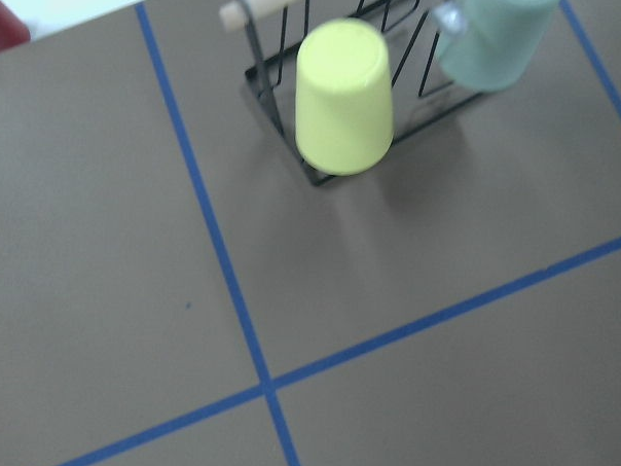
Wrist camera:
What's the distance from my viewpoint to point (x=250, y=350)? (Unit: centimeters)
42.7 cm

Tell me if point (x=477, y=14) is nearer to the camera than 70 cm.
Yep

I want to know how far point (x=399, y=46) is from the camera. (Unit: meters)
0.470 m

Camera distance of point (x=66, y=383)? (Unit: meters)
0.427 m

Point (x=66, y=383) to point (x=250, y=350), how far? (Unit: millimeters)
166 mm

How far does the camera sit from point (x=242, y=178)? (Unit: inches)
17.8 in

